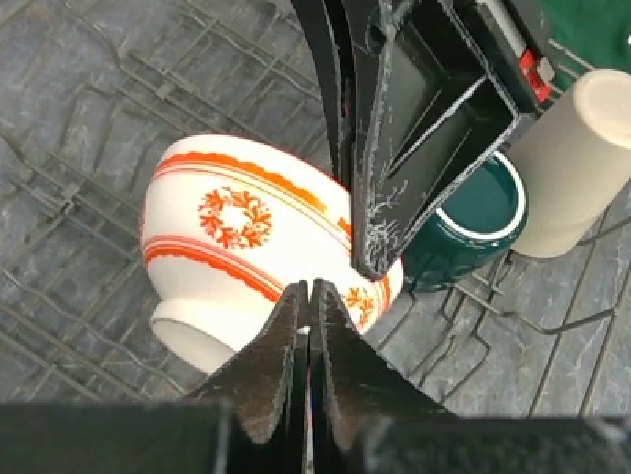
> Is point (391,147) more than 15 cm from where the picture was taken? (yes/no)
yes
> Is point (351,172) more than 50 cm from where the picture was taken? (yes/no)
no
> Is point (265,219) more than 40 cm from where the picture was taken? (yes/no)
no
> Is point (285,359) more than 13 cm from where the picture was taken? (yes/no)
no
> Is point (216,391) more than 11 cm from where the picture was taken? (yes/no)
no
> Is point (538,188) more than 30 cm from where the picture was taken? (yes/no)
yes
